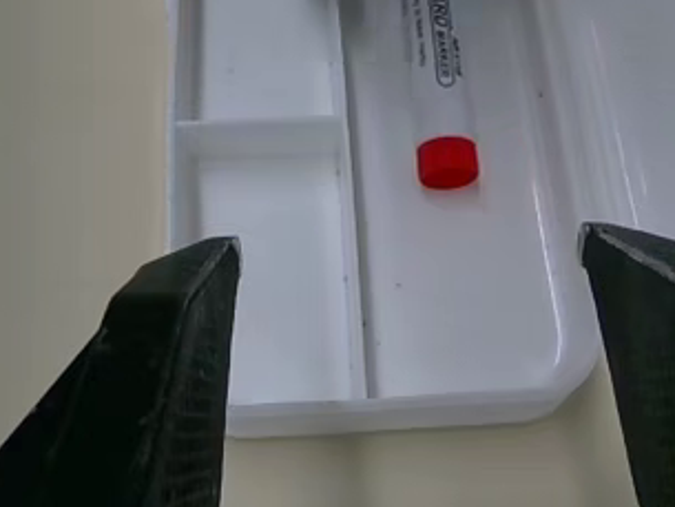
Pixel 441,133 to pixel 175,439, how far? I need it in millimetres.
134 millimetres.
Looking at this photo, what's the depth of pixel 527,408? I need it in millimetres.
187 millimetres.
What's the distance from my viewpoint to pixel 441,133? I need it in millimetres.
194 millimetres.
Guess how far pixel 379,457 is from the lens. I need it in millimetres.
184 millimetres.
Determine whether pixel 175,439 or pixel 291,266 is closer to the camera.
Pixel 175,439.
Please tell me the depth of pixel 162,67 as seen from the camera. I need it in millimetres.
208 millimetres.
